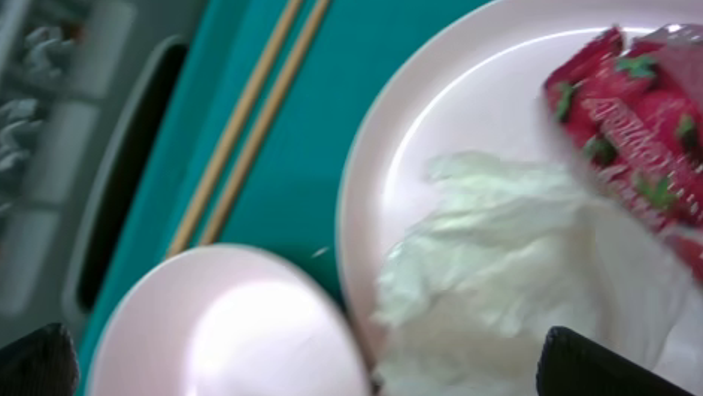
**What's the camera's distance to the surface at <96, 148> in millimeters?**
224

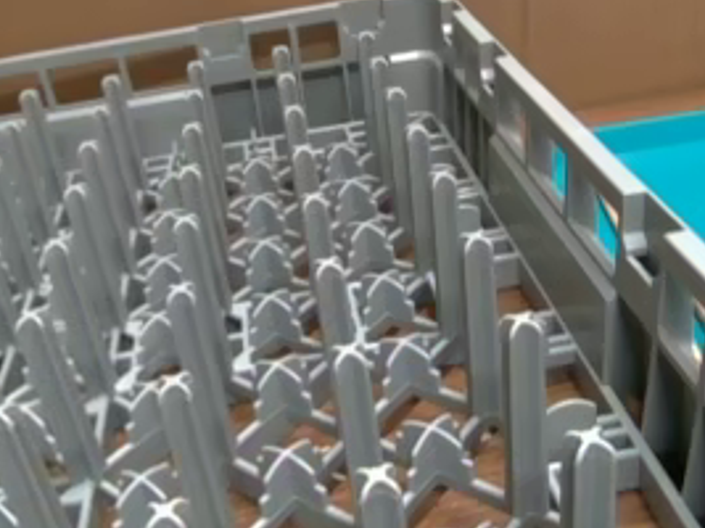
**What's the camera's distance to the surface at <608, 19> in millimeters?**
606

